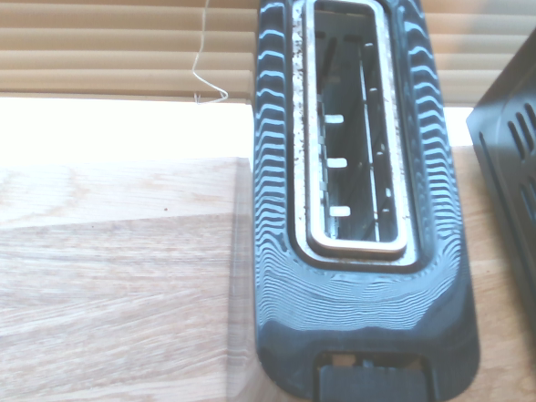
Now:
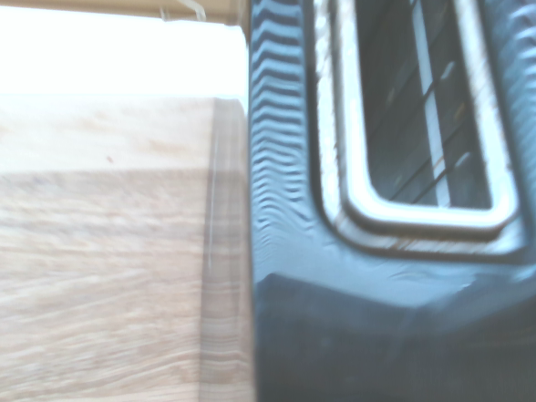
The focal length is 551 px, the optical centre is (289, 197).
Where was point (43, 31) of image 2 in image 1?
[111, 116]
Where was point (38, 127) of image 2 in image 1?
[113, 188]
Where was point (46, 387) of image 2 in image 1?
[131, 375]
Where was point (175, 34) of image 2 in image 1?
[207, 113]
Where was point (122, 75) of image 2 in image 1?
[170, 146]
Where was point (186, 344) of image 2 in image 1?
[229, 341]
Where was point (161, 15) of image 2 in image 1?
[195, 99]
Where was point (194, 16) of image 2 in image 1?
[220, 99]
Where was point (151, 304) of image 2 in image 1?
[202, 314]
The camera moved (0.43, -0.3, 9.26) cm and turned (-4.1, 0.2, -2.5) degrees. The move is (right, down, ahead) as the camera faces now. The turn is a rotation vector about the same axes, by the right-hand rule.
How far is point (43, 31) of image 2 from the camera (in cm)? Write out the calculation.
Match in image 1: (111, 116)
Lens distortion: small
Without the rotation = (111, 116) rotated by (4.1, -0.2, 2.5) degrees = (111, 67)
Parallax in x = 111 - 43 = 68 px
Pixels from centre = 111 - 289 = -178 px
Depth = (focal length * move right - pixels from centre * move ahead) / parallax = (551 * 0.43 - (-178) * 9.26) / 68 = (236.93 - (-1648.28)) / 68 = 1885.21 / 68 = 27.7 cm
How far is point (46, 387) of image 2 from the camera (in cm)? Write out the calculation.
Match in image 1: (131, 375)
Lens distortion: small
Without the rotation = (131, 375) rotated by (4.1, -0.2, 2.5) degrees = (125, 326)
Parallax in x = 125 - 46 = 79 px
Pixels from centre = 125 - 289 = -164 px
Depth = (focal length * move right - pixels from centre * move ahead) / parallax = (551 * 0.43 - (-164) * 9.26) / 79 = (236.93 - (-1518.64)) / 79 = 1755.57 / 79 = 22.2 cm
